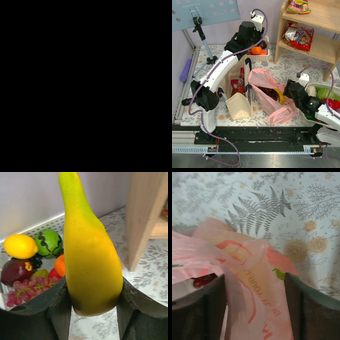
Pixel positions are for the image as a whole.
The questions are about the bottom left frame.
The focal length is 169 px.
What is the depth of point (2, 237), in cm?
46.0
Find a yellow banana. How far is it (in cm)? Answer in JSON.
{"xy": [88, 250], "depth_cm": 8.6}
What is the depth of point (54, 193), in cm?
41.2
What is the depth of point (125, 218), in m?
0.555
